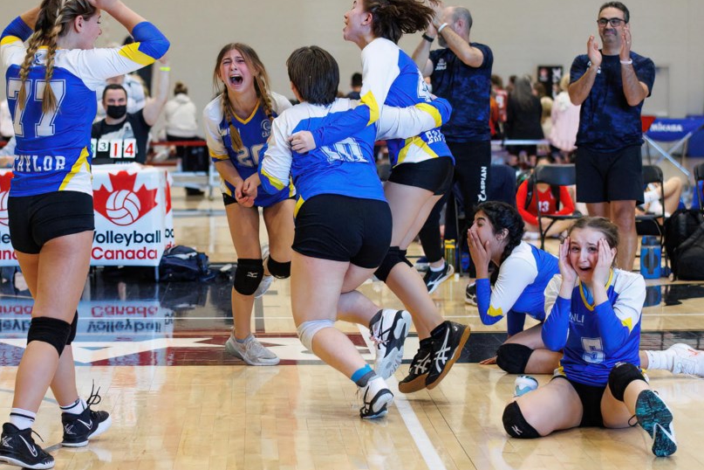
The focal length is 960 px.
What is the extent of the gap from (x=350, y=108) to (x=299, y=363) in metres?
1.55

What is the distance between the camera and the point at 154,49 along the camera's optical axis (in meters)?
3.41

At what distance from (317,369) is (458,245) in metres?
3.24

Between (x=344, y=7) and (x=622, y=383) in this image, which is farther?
(x=344, y=7)

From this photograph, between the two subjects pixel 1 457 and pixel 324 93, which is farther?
pixel 324 93

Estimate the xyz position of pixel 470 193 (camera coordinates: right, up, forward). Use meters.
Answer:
(0.87, 0.30, 6.99)

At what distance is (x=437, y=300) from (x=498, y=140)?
28.3ft

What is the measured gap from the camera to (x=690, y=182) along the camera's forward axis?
1508cm

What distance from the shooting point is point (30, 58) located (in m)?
3.29

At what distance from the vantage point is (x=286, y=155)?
3883 millimetres

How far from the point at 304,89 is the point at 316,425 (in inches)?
53.4

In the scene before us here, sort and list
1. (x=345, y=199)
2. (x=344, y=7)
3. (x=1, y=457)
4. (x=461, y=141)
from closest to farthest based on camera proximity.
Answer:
(x=1, y=457) → (x=345, y=199) → (x=461, y=141) → (x=344, y=7)

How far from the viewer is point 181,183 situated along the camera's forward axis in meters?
14.3

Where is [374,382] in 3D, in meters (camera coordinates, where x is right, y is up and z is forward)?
(0.09, -0.58, 3.81)

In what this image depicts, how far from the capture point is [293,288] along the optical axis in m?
3.85

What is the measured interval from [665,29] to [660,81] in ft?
3.49

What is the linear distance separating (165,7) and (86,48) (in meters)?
16.3

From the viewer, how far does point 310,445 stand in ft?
11.8

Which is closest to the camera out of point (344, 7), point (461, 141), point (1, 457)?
point (1, 457)

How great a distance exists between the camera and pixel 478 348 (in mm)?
5229

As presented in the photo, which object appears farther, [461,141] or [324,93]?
[461,141]

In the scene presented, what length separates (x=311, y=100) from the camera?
392cm

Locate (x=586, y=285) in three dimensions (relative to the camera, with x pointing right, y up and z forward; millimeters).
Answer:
(906, -193, 3706)
